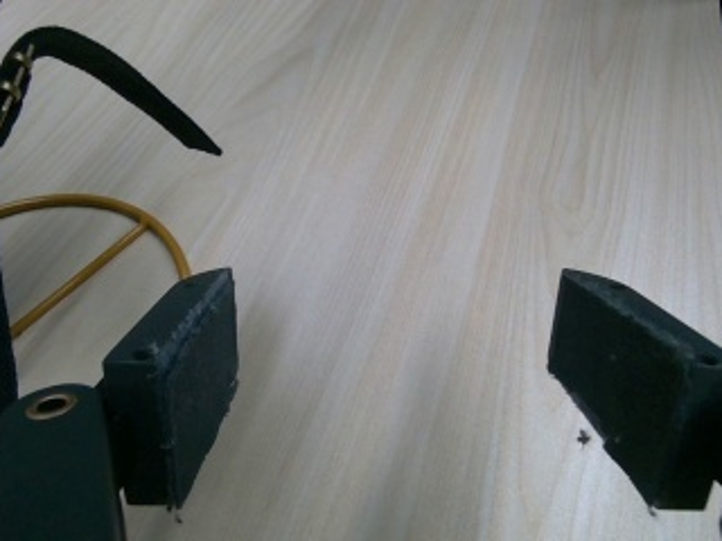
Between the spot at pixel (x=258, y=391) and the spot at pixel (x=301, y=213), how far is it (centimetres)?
8.8
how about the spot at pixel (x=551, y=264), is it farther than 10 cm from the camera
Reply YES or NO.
YES.
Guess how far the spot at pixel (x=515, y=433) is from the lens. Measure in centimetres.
17.0
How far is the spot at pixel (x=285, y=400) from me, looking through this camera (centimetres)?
18.1
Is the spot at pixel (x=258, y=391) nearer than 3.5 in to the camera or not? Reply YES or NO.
NO.
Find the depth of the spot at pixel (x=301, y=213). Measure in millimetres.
231
